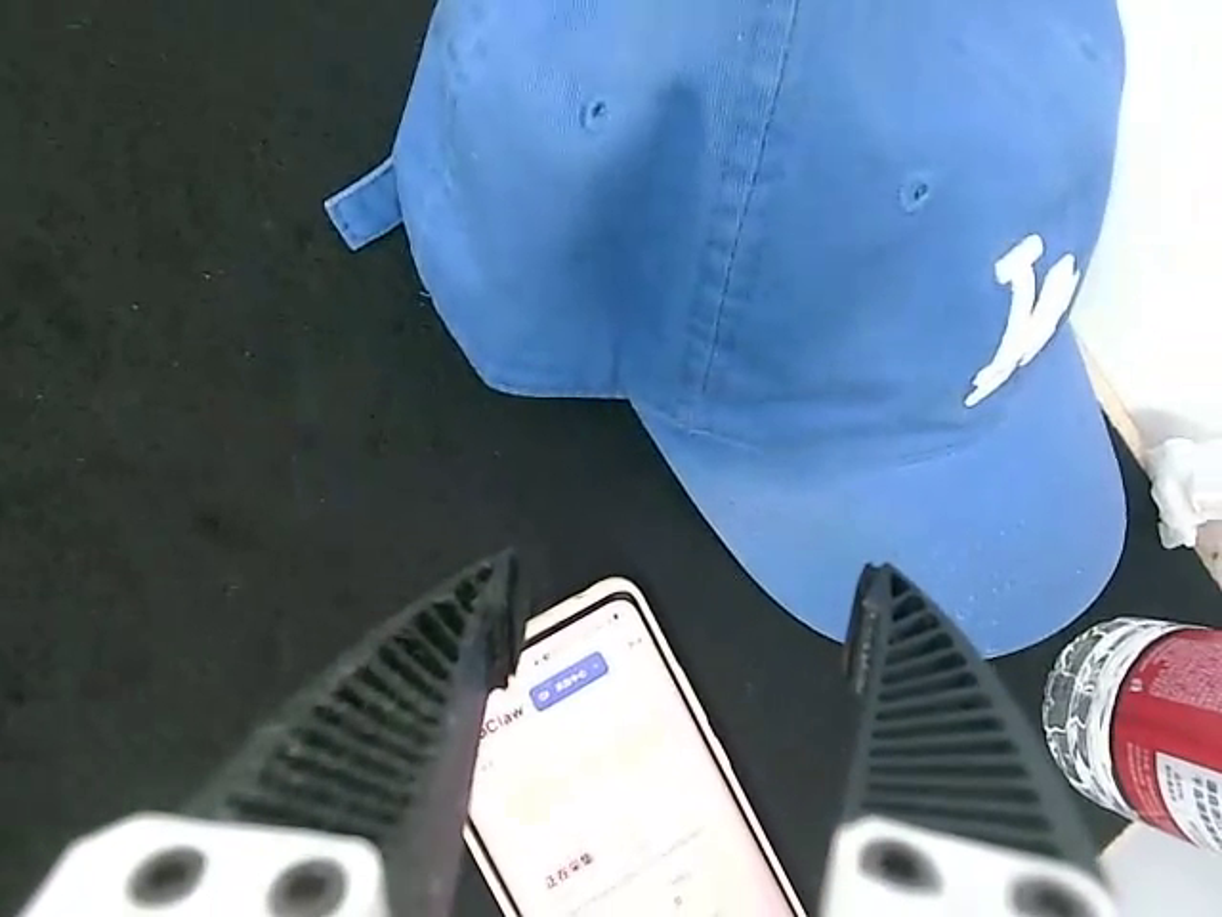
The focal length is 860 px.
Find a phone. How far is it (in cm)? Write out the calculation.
Location: (631, 784)
Opposite edges: (476, 861), (718, 740)
Apparent span = sqrt((718 - 476)^2 + (861 - 740)^2) = 271 px
Physical span: about 7.4 cm
Distance from the camera = focal length * physical span / apparent span = 860 * 7.4 / 271 = 23.5 cm
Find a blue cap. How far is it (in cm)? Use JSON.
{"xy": [764, 251], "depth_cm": 17.6}
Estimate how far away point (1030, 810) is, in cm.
8.1
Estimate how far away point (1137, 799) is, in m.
0.237
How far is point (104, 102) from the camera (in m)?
0.232
